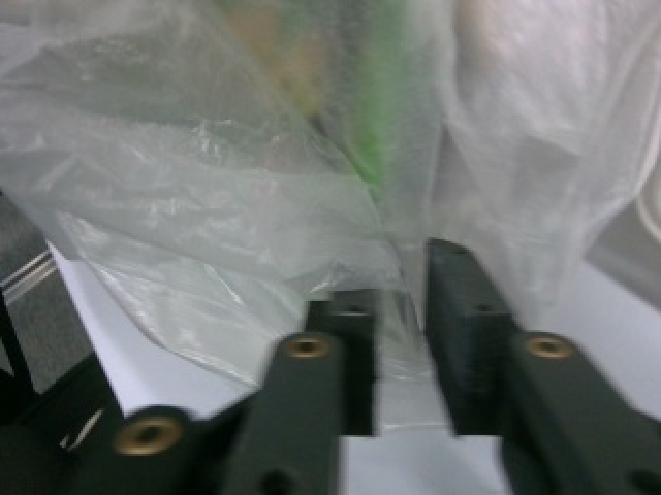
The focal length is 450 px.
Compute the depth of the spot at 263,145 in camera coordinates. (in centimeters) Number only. 12.8
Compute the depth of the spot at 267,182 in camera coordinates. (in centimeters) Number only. 12.8
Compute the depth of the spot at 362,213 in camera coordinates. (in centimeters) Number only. 11.5
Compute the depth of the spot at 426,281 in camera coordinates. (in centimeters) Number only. 9.5
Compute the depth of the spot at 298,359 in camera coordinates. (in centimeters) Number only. 6.9
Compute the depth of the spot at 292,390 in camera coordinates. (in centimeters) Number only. 6.2
